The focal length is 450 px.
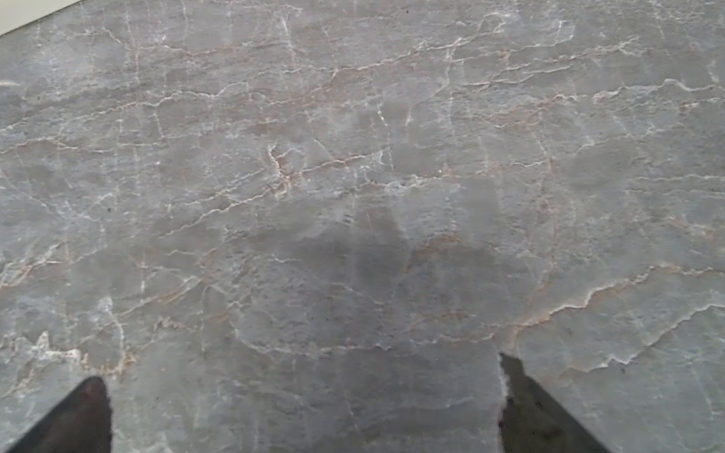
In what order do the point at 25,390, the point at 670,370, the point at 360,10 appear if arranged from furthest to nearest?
the point at 360,10 → the point at 670,370 → the point at 25,390

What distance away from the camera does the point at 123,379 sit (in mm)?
169

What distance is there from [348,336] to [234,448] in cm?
5.4

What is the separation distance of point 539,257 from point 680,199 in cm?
7.0

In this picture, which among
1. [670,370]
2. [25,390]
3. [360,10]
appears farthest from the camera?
[360,10]

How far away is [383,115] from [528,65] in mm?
76

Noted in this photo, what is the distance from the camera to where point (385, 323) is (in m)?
0.186

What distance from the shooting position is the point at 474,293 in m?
0.194

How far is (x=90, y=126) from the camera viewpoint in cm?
18.9

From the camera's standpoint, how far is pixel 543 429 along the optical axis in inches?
4.02

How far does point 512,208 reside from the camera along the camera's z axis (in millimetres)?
205

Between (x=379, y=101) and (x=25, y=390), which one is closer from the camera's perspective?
(x=25, y=390)

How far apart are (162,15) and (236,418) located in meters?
0.176

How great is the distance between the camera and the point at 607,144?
21.8cm

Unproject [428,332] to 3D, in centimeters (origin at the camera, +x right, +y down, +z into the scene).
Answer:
(2.4, 3.6, 18.8)

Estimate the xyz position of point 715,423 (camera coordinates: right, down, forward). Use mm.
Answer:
(124, 63, 194)

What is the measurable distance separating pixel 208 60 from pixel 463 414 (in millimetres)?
176

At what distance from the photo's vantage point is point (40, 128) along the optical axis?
186 mm

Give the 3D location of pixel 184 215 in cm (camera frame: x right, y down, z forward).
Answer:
(-7.6, -0.5, 18.6)

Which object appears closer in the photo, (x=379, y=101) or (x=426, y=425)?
(x=426, y=425)

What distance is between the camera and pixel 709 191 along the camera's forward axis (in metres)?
0.218

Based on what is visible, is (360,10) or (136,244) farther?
(360,10)

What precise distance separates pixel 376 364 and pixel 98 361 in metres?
0.105
